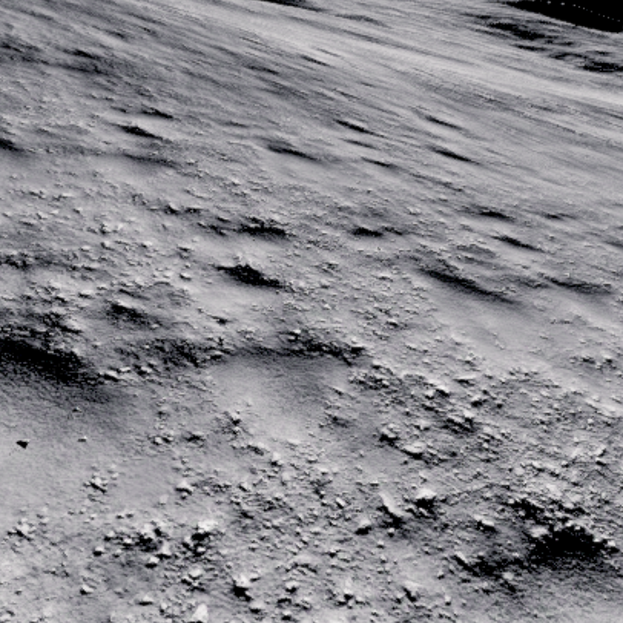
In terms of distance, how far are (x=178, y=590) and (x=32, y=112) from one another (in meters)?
7.11

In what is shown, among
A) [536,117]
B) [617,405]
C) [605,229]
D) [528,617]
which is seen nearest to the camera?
[528,617]

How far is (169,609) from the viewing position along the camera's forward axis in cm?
233

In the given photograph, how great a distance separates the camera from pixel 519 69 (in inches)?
2678

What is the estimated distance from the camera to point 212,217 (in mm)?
5640

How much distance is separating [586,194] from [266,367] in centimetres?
925

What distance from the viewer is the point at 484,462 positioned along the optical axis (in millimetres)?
3349

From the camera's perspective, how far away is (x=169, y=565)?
2484 millimetres

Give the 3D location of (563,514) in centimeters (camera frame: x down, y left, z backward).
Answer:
(130, -163, -310)

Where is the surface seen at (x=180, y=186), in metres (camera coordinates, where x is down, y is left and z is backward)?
(-1.56, 1.60, -6.14)

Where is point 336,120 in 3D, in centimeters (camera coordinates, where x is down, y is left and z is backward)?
(-423, -59, -1063)

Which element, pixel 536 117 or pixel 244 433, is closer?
pixel 244 433

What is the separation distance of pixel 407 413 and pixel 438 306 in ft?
5.49

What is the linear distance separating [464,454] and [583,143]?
15.7 metres

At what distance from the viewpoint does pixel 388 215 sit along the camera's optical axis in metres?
6.74

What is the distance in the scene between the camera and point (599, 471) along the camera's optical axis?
3.45 meters

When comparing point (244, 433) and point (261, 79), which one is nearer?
point (244, 433)

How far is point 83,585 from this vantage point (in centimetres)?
236

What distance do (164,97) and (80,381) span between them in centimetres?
736

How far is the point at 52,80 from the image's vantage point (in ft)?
27.6

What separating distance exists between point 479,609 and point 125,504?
1.92 meters

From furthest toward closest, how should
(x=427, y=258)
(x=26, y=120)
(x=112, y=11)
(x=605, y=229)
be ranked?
(x=112, y=11) > (x=605, y=229) > (x=26, y=120) > (x=427, y=258)

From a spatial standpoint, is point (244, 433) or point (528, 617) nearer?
point (528, 617)
